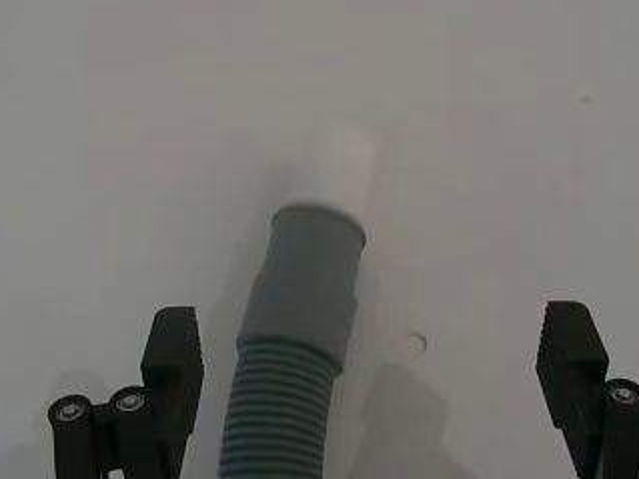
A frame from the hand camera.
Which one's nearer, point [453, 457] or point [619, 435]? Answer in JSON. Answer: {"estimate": "point [619, 435]"}
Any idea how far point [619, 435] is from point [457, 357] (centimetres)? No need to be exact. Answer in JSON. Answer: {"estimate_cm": 6}
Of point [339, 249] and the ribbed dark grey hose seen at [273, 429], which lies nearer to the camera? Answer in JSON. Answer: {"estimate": "ribbed dark grey hose seen at [273, 429]"}
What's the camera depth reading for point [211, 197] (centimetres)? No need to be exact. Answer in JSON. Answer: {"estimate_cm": 22}
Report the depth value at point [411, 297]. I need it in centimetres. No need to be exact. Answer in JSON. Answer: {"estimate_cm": 20}
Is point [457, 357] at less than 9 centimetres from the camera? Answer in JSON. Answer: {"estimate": false}
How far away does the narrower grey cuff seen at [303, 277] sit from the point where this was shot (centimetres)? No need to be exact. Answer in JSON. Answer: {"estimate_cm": 18}
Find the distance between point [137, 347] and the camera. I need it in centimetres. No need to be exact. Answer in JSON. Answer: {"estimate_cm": 21}
